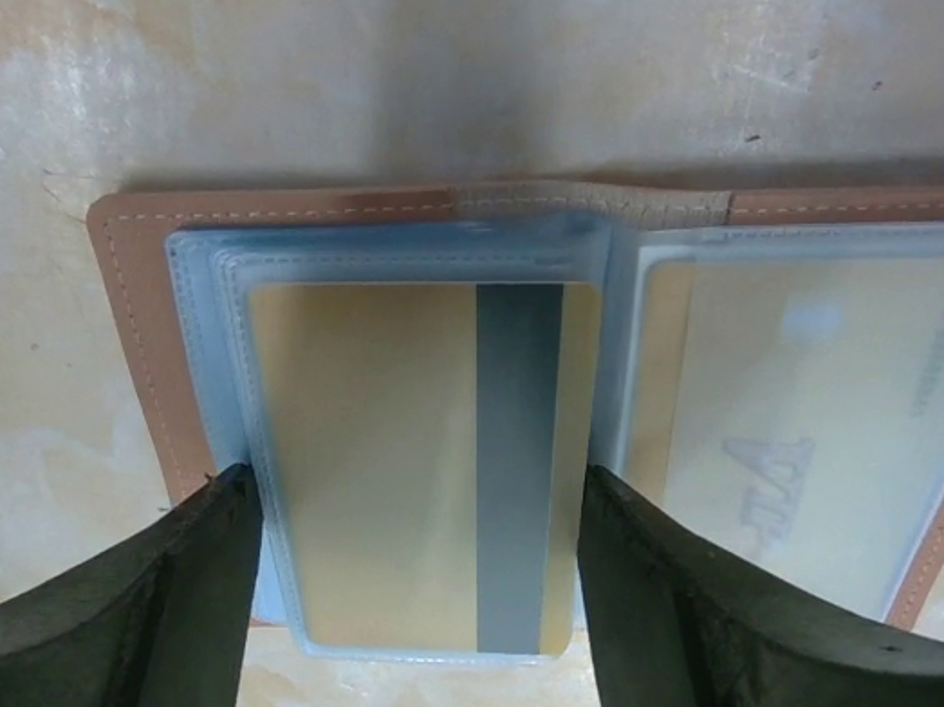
How far are the gripper fingertips from the tan credit card at [816, 359]?
[A] 2.9 inches
[B] 2.1 inches
A
